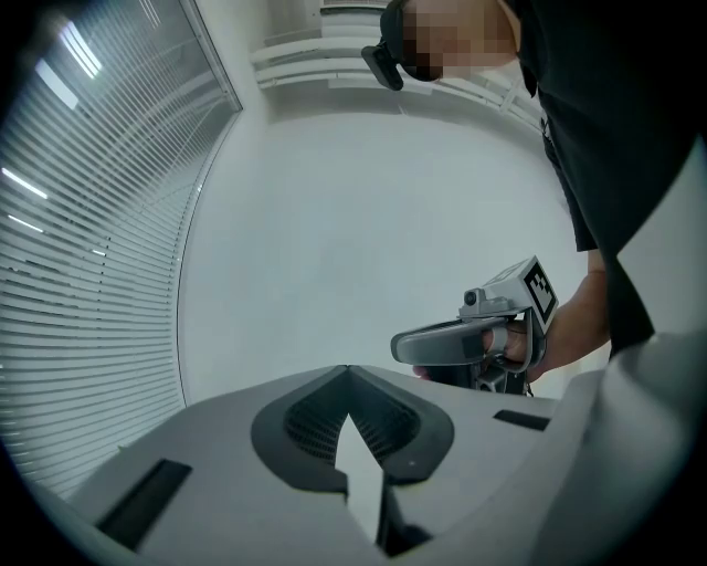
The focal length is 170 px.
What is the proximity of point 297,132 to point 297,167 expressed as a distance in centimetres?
44.3

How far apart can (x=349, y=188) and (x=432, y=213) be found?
504mm

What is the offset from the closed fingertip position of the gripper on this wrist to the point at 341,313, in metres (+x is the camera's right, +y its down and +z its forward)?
(-0.062, 0.088, 0.651)

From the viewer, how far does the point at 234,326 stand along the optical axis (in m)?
0.684

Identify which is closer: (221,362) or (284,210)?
(221,362)

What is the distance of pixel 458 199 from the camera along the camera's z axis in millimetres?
901

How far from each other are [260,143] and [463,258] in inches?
64.24

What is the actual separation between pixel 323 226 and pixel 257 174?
64.8 centimetres

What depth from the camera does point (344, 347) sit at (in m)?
0.731

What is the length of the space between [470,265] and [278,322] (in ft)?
3.438

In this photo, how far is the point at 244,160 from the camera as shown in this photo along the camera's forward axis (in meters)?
0.765

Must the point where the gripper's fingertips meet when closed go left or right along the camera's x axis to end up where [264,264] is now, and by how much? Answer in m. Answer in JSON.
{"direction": "left", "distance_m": 0.464}

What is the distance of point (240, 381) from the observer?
2.072ft

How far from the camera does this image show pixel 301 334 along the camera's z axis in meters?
0.732

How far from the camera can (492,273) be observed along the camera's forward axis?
816 mm

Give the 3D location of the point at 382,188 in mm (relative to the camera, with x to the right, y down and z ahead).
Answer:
(172, -559, 897)

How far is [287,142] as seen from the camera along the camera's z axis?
974mm

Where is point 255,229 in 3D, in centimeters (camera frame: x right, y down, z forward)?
(-54.8, -30.1, 83.1)

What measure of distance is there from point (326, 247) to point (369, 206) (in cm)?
33.7

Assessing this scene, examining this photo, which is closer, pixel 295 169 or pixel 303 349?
pixel 303 349

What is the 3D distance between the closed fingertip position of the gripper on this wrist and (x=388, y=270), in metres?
0.725

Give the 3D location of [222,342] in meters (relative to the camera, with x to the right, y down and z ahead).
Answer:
(-0.601, 0.272, 0.626)

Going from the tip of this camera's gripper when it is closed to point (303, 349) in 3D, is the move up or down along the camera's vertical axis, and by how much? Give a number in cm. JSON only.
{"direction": "down", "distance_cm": 25.5}

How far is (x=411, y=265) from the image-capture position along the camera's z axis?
814 mm

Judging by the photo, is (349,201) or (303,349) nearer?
(303,349)
